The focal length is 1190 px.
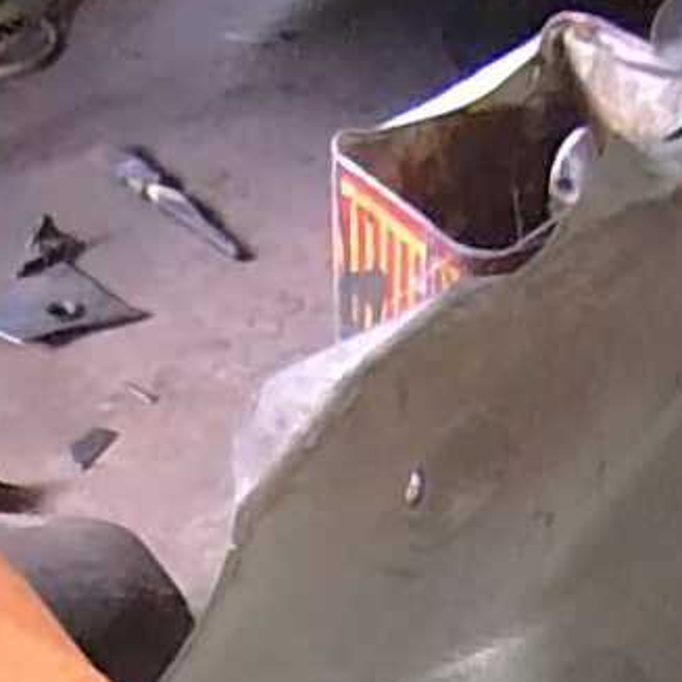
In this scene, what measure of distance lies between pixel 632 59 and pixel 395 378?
245 mm

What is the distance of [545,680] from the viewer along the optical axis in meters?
0.548

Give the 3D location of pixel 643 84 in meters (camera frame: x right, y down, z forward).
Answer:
(0.140, -0.118, 0.556)

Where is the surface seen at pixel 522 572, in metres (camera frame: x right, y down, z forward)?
(0.082, 0.104, 0.524)

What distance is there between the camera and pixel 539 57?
578mm

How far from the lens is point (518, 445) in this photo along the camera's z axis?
0.472 meters

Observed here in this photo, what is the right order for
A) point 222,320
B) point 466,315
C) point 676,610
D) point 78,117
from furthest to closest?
point 78,117 → point 222,320 → point 676,610 → point 466,315

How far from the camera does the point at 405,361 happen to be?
1.276ft

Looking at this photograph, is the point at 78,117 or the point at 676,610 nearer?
the point at 676,610

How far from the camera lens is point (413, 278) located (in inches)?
18.85

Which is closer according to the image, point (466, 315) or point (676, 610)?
point (466, 315)

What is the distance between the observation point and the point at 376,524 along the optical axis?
42.4cm

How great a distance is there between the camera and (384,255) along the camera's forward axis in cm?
49.6

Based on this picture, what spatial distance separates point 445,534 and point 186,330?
1.203ft

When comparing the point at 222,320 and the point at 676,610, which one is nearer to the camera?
the point at 676,610

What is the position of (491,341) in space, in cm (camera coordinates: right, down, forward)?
(5.4, 0.0, 42.3)

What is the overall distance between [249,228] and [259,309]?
4.24 inches

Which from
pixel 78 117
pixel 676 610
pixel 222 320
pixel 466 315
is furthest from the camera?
pixel 78 117

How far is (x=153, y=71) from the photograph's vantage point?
1.085 meters

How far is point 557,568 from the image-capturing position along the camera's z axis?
546 mm

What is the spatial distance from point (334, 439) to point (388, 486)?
0.149 ft

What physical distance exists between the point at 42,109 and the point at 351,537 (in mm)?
707

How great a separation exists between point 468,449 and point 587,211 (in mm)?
99
